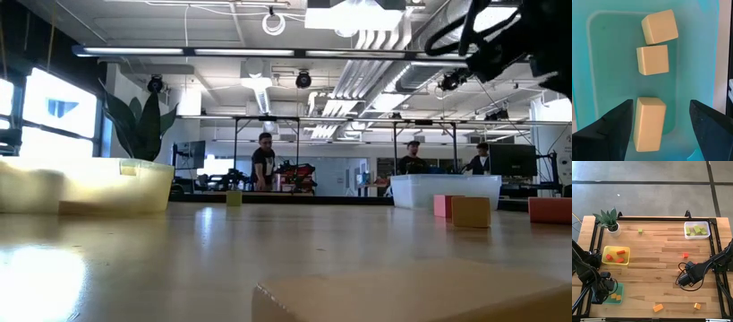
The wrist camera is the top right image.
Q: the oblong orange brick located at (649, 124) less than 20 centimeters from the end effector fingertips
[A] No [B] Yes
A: B
